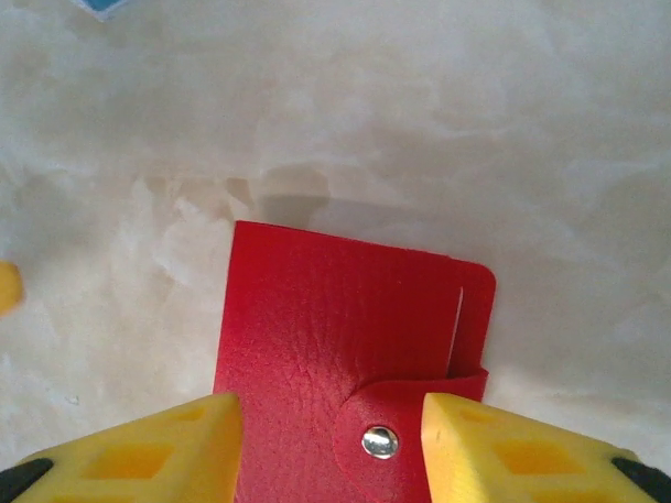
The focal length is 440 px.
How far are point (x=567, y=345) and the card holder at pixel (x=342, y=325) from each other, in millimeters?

around 64 millimeters

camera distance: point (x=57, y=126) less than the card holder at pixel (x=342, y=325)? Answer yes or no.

no

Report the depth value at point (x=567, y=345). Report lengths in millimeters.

around 122 millimeters

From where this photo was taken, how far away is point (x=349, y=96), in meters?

around 0.14 meters

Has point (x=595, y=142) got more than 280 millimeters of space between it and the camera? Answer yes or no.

no

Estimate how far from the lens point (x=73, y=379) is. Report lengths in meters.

around 0.18 meters

